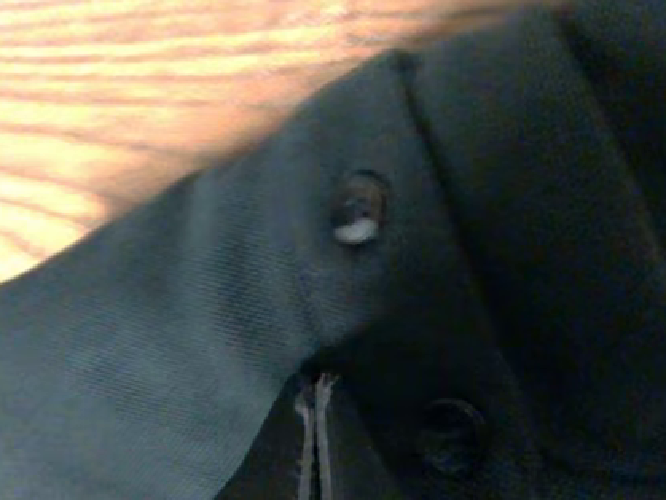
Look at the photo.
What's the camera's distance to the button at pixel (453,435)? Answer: 8.9 cm
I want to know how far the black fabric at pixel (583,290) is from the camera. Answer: 9.0 cm
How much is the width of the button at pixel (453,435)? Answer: 1.1 cm
